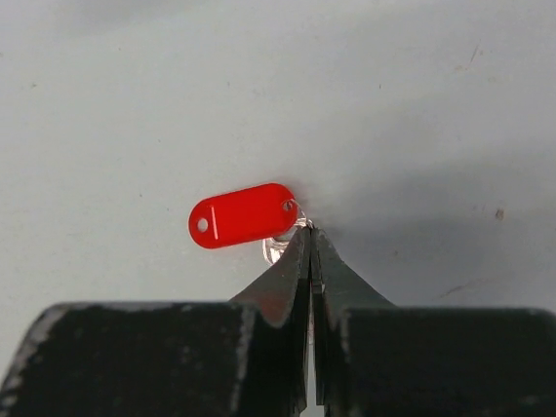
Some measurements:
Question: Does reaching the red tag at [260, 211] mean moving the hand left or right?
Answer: left

